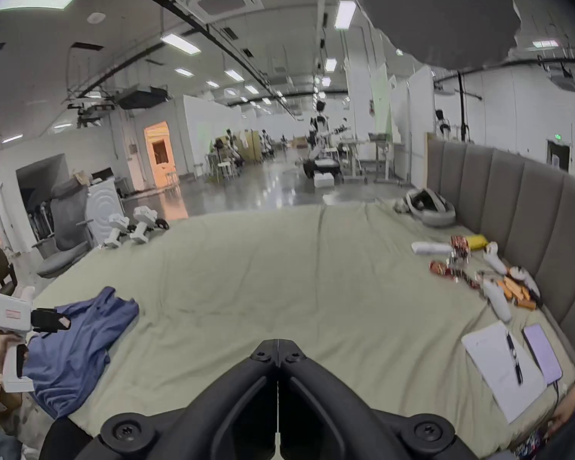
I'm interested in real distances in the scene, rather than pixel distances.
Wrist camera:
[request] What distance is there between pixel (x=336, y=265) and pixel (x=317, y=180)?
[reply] From pixel (x=336, y=265) to pixel (x=317, y=180) it is 314 cm.
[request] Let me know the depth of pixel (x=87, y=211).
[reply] Pixel (x=87, y=211) has a depth from the camera of 186 cm.
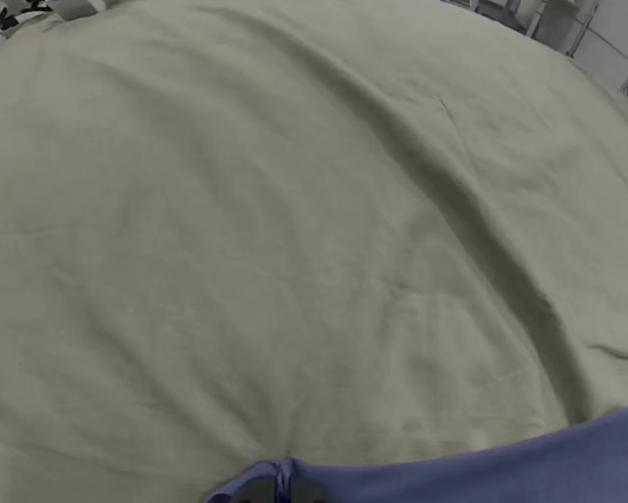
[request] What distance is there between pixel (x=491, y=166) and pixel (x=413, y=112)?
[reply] From pixel (x=491, y=166) to pixel (x=413, y=112) it is 6 cm.
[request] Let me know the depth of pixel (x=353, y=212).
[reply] Pixel (x=353, y=212) has a depth from the camera of 14 cm.
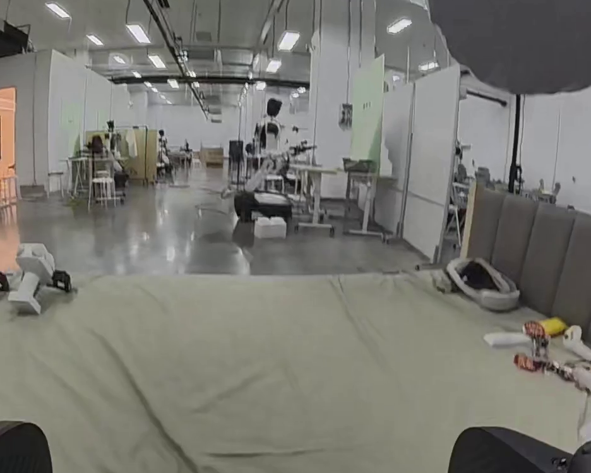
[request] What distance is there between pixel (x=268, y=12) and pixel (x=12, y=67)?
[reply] From pixel (x=268, y=12) to pixel (x=12, y=67) it is 571 cm.
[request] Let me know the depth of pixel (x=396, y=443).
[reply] Pixel (x=396, y=443) has a depth from the camera of 49 cm.
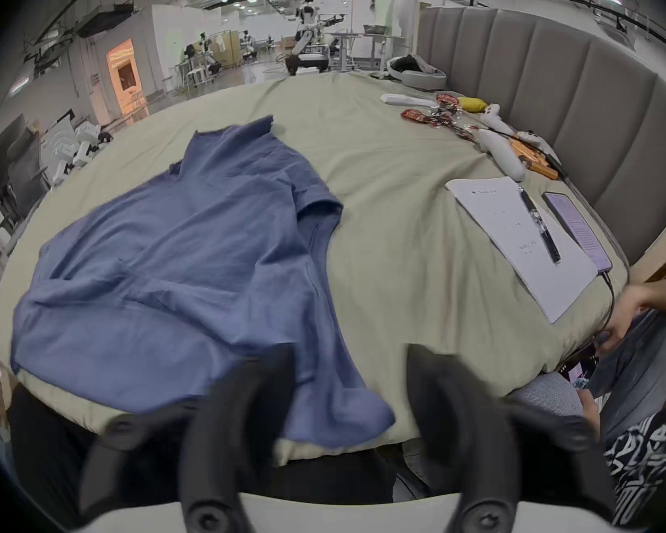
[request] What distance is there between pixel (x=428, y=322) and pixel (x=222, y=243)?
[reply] From pixel (x=428, y=322) to pixel (x=222, y=243) it is 20 cm.
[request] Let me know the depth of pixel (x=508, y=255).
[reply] Pixel (x=508, y=255) has a depth from the camera of 19 cm.
